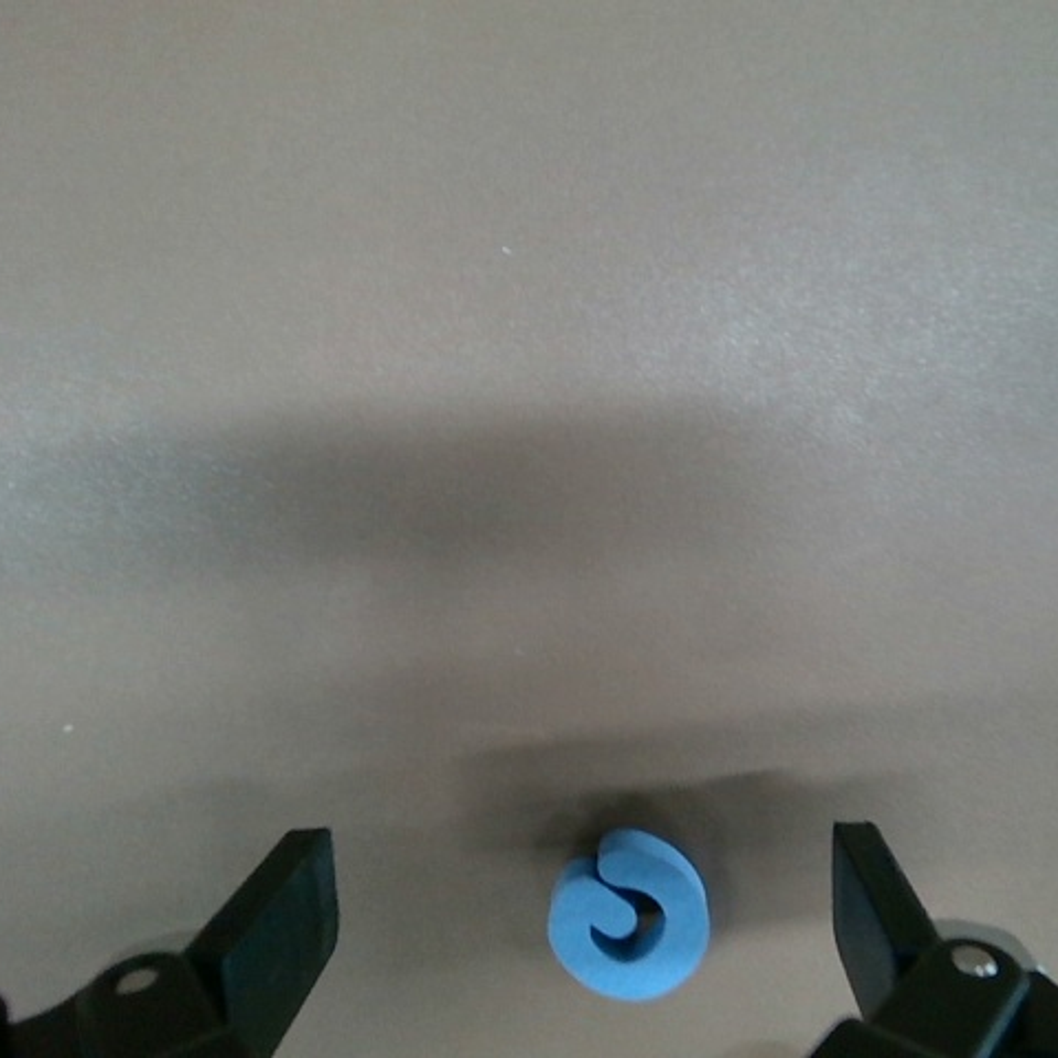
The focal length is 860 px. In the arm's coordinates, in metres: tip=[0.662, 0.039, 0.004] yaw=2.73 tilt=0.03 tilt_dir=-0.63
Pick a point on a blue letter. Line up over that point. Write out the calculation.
Blue letter: pixel (629, 915)
Going straight down, the gripper lands at: (587, 820)
Error right in the image ≈ 0.009 m
Error up in the image ≈ -0.017 m
Image right, in the arm's axes = (cos(yaw), sin(yaw)) = (cos(2.73), sin(2.73)) = (-0.916, 0.400)
Image up, in the arm's axes = (-sin(yaw), cos(yaw)) = (-0.400, -0.916)
Move = error right * image right + error up * image up = 0.009 * (-0.916, 0.400) + (-0.017) * (-0.400, -0.916) = (-0.001, 0.019) m
Goal = tip + move = (0.662, 0.039) + (-0.001, 0.019) = (0.661, 0.058) m
Length of the move = sqrt((-0.001)^2 + 0.019^2) = 0.019 m
Lined up to begin with (within 0.02 m)? 0.019 < 0.02, so yes
